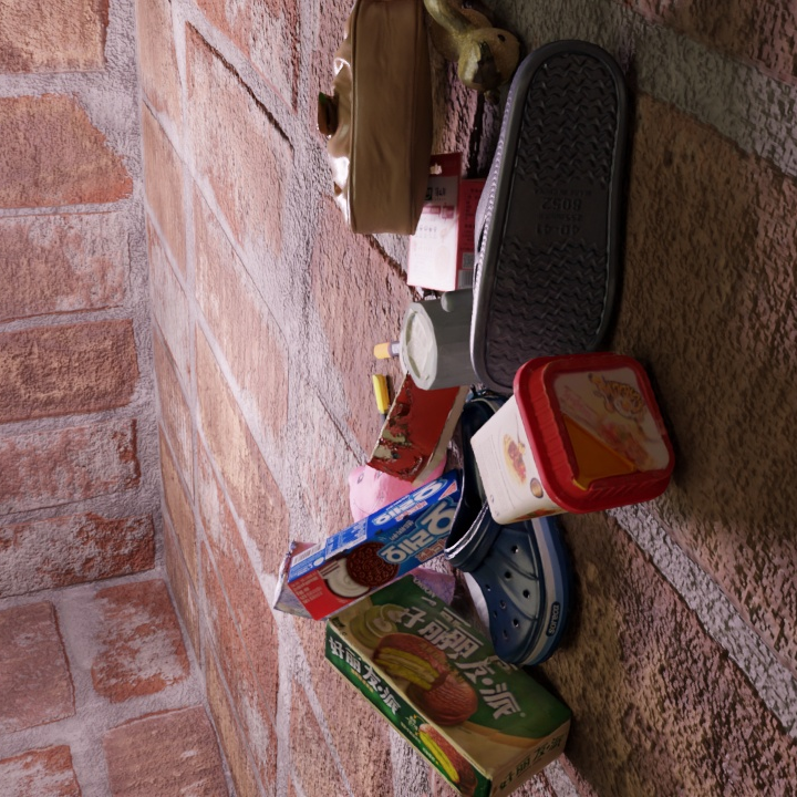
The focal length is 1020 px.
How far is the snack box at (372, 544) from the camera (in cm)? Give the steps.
Edges: (289, 589), (459, 497)
Physical size across the view ≈ 19.7 cm
Apparent size = √((459 − 289)² + (589 − 497)²) = 193 px
Depth = focal length × physical size ÷ apparent size = 1020 × 19.7 ÷ 193 = 104.1 cm
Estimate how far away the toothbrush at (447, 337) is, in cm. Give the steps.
Edges: (441, 294), (447, 387)
Physical size across the view ≈ 9.6 cm
Apparent size = √((447 − 441)² + (387 − 294)²) = 93 px
Depth = focal length × physical size ÷ apparent size = 1020 × 9.6 ÷ 93 = 105.3 cm
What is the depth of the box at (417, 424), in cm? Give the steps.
Edges: (455, 386), (415, 486)
Physical size across the view ≈ 10.9 cm
Apparent size = √((455 − 415)² + (486 − 386)²) = 108 px
Depth = focal length × physical size ÷ apparent size = 1020 × 10.9 ÷ 108 = 102.9 cm
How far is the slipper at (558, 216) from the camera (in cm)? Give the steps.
Edges: (534, 51), (509, 393)
Physical size across the view ≈ 26.2 cm
Apparent size = √((534 − 509)² + (393 − 51)²) = 343 px
Depth = focal length × physical size ÷ apparent size = 1020 × 26.2 ÷ 343 = 77.9 cm
